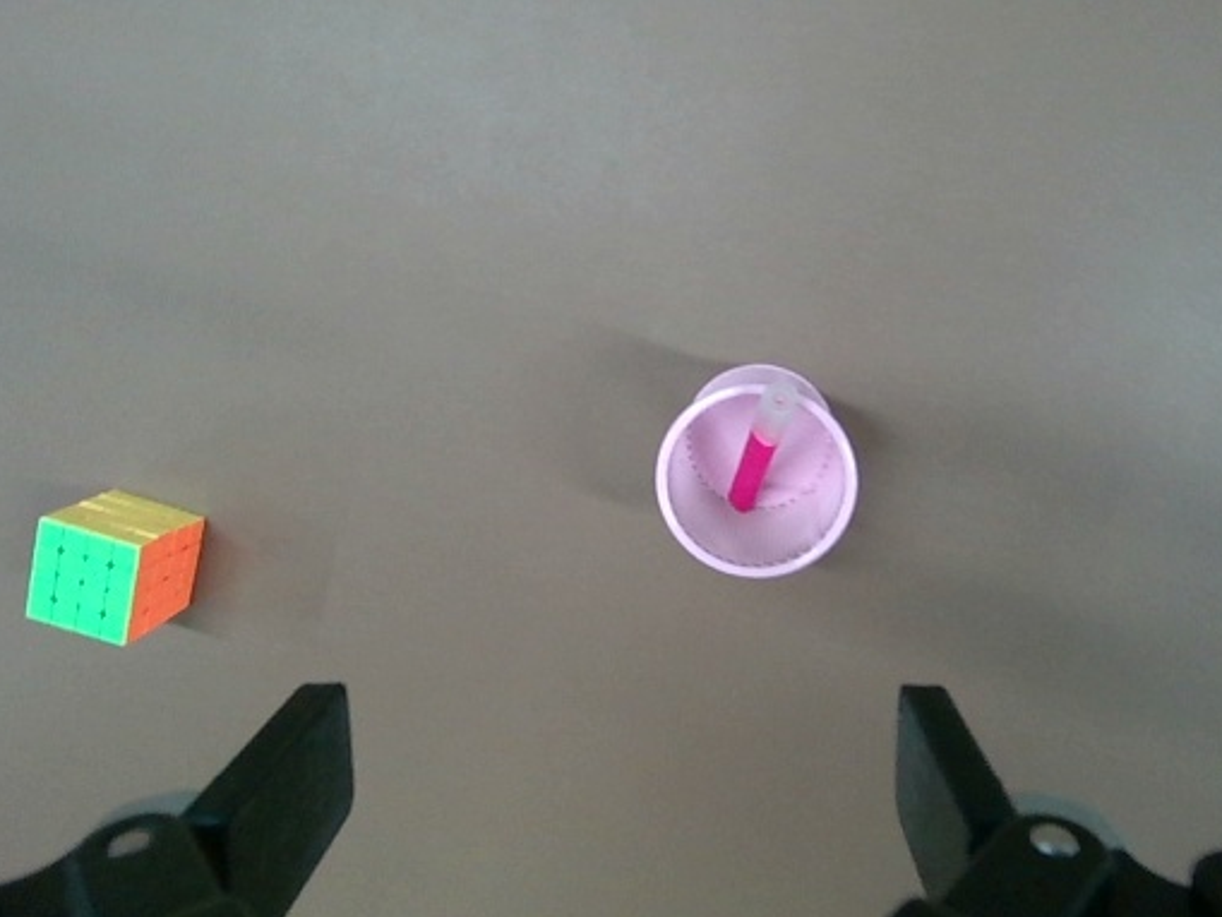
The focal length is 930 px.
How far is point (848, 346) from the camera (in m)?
0.502
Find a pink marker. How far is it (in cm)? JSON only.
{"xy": [752, 464], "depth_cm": 45.2}
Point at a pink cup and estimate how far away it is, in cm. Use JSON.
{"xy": [685, 502], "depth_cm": 45.9}
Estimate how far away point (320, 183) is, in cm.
51.5
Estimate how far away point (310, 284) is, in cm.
52.4
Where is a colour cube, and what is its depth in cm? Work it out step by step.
Pixel: (121, 565)
Opposite edges: (92, 637), (133, 496)
Size in the image = √((133 - 92)² + (637 - 496)²) = 147 px
Actual size ≈ 8.1 cm
Distance = focal length × actual size / size in the image = 930 × 8.1 / 147 = 51.2 cm
